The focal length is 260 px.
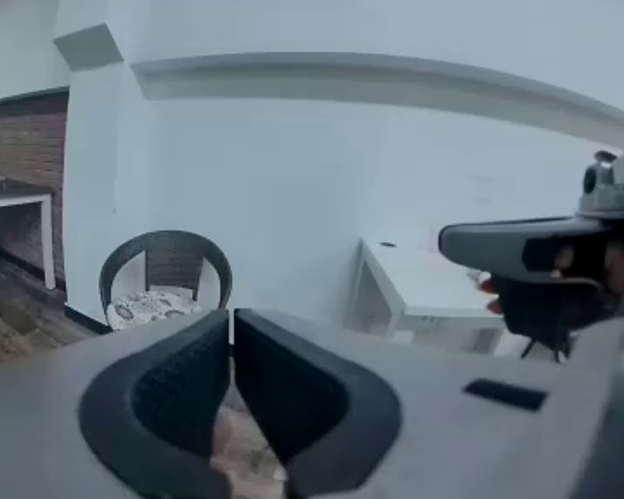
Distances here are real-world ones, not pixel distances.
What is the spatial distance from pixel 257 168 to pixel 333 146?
0.348 meters

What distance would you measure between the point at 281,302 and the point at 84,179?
1.178 m

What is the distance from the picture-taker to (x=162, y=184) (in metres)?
1.120

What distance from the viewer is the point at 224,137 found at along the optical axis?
1.058 meters

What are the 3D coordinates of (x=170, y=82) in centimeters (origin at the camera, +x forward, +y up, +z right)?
(96.6, 81.0, -66.0)

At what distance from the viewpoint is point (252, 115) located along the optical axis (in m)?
1.031

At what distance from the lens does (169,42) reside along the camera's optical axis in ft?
2.542

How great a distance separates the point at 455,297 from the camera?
0.702 metres

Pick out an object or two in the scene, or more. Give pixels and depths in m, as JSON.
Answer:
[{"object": "chair", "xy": [167, 255], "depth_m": 1.114}]

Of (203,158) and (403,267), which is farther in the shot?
(203,158)

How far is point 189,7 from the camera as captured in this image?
2.390ft

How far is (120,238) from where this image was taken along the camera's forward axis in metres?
1.068

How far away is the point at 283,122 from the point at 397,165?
0.525 metres

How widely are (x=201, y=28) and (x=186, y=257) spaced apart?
1060 mm

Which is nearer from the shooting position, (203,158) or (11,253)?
(203,158)

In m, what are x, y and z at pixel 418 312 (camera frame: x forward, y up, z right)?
(0.642, -0.150, 0.248)

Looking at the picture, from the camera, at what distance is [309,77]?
98.6 cm
